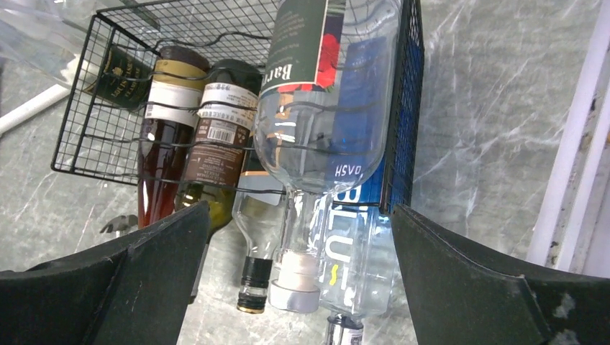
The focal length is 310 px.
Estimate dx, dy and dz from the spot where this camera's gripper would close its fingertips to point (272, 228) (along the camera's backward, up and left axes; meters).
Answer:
(-0.187, -0.044, 0.036)

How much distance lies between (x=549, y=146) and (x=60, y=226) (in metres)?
0.728

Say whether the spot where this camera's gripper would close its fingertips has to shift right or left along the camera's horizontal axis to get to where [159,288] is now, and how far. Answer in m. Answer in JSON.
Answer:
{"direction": "left", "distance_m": 0.044}

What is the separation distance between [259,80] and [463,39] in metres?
0.247

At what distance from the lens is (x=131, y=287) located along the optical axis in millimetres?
86

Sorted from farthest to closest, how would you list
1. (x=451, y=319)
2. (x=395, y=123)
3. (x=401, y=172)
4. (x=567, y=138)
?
1. (x=567, y=138)
2. (x=401, y=172)
3. (x=395, y=123)
4. (x=451, y=319)

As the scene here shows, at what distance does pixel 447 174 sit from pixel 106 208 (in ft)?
1.698

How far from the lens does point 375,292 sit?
0.274 m

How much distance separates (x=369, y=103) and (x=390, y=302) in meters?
0.228

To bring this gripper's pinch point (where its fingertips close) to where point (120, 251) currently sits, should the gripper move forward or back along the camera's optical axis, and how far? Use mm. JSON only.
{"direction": "back", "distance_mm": 64}

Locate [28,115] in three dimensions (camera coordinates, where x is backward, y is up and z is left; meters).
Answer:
(-0.628, 0.113, 0.574)

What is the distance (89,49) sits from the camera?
38.0 cm

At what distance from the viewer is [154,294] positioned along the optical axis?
9.9cm

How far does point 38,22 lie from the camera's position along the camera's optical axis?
370mm

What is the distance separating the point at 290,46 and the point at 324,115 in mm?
50

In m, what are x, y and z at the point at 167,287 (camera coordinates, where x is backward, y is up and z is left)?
(-0.108, -0.040, 0.050)

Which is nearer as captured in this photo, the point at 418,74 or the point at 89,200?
the point at 418,74

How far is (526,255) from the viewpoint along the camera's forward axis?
0.292m

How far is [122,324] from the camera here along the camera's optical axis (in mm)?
83

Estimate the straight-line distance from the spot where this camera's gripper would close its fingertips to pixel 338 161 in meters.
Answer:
0.055

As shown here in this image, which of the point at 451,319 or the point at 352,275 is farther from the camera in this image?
the point at 352,275

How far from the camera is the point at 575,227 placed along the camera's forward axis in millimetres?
291

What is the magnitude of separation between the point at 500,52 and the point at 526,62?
0.028m

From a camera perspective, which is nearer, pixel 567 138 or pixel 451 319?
pixel 451 319

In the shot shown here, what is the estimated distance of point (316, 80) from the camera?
0.181 meters

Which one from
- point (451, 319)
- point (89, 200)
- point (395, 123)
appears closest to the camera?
point (451, 319)

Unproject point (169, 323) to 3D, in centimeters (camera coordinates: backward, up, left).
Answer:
(-10.9, -5.4, 5.0)
